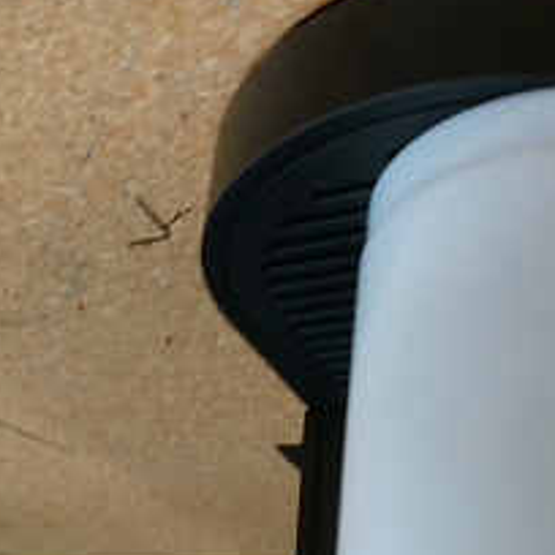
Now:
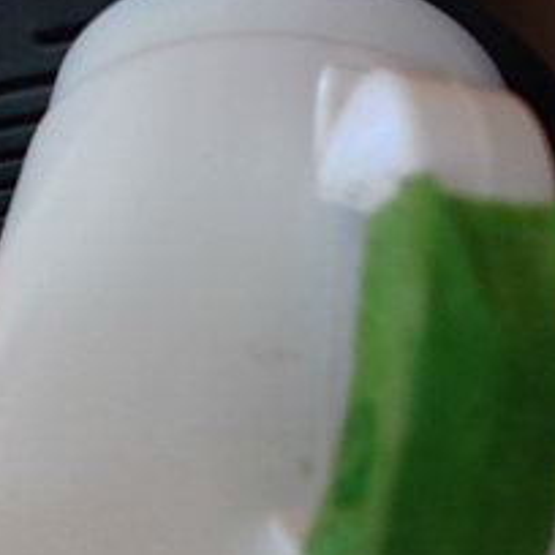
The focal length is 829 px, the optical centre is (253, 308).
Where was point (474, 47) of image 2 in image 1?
out of view
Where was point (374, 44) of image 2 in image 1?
out of view
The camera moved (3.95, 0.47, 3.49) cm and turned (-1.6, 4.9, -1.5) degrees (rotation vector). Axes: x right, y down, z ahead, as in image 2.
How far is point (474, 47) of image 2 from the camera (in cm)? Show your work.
Same point in image 1: out of view, so can't triangulate
Estimated depth ≈ 10.0 cm
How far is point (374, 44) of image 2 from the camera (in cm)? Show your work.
Same point in image 1: out of view, so can't triangulate
Estimated depth ≈ 9.3 cm
